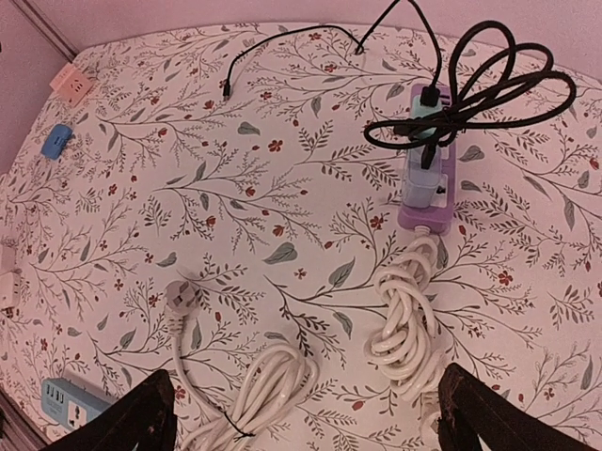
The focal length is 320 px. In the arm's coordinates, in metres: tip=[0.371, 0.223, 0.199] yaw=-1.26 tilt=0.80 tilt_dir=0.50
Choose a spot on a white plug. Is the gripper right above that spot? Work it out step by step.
White plug: at (180, 296)
Spot straight below the gripper: (346, 355)
Offset right in the image ≈ -0.149 m
Offset up in the image ≈ 0.054 m
Image right, in the arm's axes = (cos(yaw), sin(yaw)) = (cos(-1.26), sin(-1.26)) = (0.306, -0.952)
Image up, in the arm's axes = (-sin(yaw), cos(yaw)) = (0.952, 0.306)
Move = offset right × image right + offset up × image up = -0.149 × (0.306, -0.952) + 0.054 × (0.952, 0.306) = (0.006, 0.158) m
Goal = tip + move = (0.371, 0.223) + (0.006, 0.158) = (0.377, 0.381) m
Distance to move = √(0.006² + 0.158²) = 0.158 m
Lined up (within 0.02 m)? 0.158 ≥ 0.02, so no
